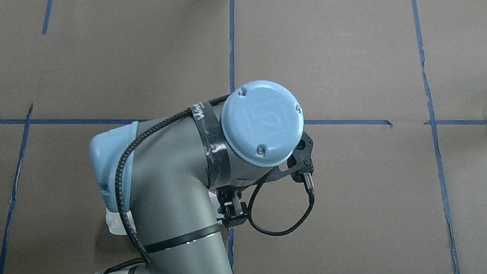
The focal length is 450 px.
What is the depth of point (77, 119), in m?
0.895
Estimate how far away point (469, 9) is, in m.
0.994
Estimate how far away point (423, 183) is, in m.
0.854
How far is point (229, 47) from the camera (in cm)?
95.8
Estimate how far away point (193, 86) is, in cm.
92.9
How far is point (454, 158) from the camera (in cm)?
87.1
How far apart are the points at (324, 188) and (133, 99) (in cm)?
41.9
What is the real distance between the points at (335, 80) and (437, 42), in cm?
24.3
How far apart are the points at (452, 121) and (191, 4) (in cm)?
60.1
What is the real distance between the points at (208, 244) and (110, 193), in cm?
9.7
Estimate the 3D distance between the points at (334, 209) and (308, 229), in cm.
6.1
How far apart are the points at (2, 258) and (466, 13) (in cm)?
105.5
